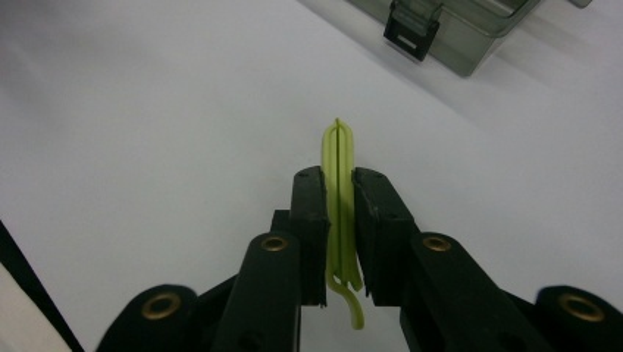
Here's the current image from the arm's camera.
**Question:** what depth is the thin yellow-green clip seen at (338, 156) at
**Answer:** 3.5 inches

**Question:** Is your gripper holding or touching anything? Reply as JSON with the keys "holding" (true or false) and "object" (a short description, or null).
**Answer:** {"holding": true, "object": "thin yellow-green looped item, possibly a clip"}

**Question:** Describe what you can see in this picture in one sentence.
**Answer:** Two black gripper fingers hold a thin yellow-green looped item above a white surface, with part of a translucent grey container with a black latch at the top right.

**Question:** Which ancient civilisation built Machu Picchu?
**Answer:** The Inca

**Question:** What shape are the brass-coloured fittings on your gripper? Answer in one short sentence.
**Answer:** They are round, like small rings.

**Question:** Pixel (62, 323) is how far from the camera?
**Answer:** 5.2 inches

**Question:** Depth to pixel (215, 66), please.
**Answer:** 7.2 inches

